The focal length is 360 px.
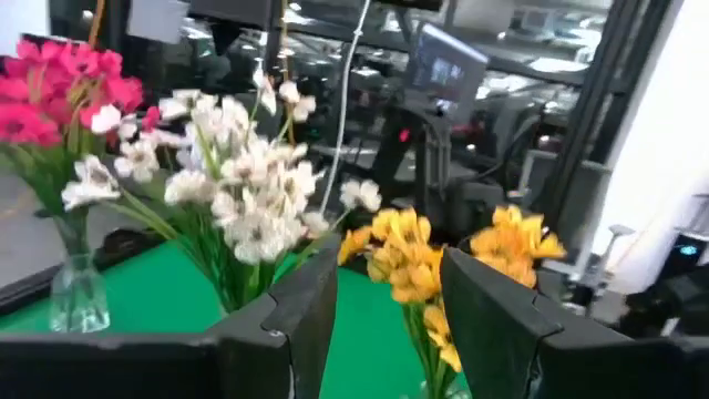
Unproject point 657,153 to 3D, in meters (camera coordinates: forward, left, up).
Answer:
(2.329, -1.967, 0.328)

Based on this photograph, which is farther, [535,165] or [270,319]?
[535,165]

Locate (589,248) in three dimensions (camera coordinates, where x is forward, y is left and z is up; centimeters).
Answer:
(181.0, -118.1, -23.0)

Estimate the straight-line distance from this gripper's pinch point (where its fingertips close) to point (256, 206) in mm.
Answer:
148

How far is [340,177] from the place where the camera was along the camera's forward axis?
131.9cm

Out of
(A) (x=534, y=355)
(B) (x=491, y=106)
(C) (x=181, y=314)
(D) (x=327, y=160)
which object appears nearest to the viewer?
(A) (x=534, y=355)

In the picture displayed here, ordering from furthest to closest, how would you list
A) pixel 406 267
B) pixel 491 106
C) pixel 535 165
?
pixel 491 106, pixel 535 165, pixel 406 267

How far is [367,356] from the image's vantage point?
53.1 centimetres

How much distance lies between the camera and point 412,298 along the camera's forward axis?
0.298 meters

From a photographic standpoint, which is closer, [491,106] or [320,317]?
[320,317]

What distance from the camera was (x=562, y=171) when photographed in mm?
646

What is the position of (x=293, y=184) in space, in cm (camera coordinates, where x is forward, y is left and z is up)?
(24.7, 4.5, 1.3)

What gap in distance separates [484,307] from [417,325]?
249 mm

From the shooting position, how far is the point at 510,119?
10.711ft

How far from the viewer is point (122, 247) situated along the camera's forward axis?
26.73 inches

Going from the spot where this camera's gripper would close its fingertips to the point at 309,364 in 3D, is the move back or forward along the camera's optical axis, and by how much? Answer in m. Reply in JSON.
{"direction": "back", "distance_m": 0.040}

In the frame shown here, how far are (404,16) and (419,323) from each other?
340.9 cm

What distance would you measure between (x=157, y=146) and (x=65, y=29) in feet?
13.511

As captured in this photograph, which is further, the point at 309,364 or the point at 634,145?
the point at 634,145

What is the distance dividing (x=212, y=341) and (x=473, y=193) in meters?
0.410

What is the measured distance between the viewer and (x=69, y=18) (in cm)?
319.0

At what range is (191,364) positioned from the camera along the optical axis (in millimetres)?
35

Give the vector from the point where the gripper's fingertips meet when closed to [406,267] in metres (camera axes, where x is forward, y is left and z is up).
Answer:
(0.187, -0.030, -0.034)

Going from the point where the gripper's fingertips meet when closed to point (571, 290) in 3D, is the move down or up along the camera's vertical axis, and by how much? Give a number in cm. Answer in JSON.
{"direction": "down", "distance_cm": 6.2}

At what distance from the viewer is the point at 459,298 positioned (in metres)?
0.092

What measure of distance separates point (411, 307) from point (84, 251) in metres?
0.413

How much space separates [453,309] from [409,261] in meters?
0.200
